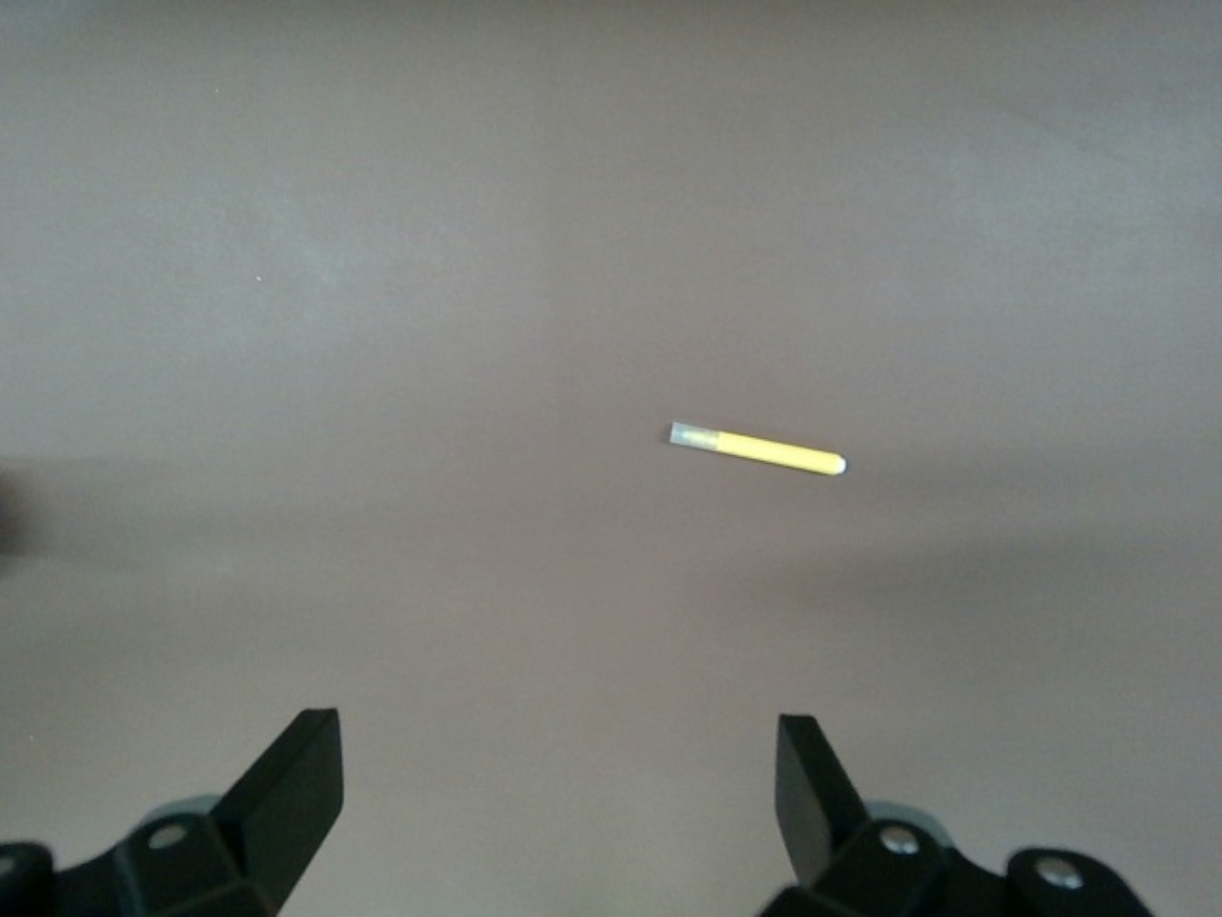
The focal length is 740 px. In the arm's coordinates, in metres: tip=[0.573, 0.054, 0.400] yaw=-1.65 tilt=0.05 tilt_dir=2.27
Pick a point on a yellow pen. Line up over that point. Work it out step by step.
Yellow pen: at (757, 447)
Spot straight below the gripper: (613, 462)
Offset right in the image ~ 0.106 m
Offset up in the image ~ 0.011 m
Image right, in the arm's axes = (cos(yaw), sin(yaw)) = (cos(-1.65), sin(-1.65)) = (-0.079, -0.997)
Image up, in the arm's axes = (-sin(yaw), cos(yaw)) = (0.997, -0.079)
Move = offset right * image right + offset up * image up = 0.106 * (-0.079, -0.997) + 0.011 * (0.997, -0.079) = (0.003, -0.107) m
Target = tip + move = (0.573, 0.054) + (0.003, -0.107) = (0.576, -0.053) m
Length of the move = sqrt(0.003**2 + (-0.107)**2) = 0.107 m
Lined up before moving (within 0.02 m)? 0.107 >= 0.02, so no
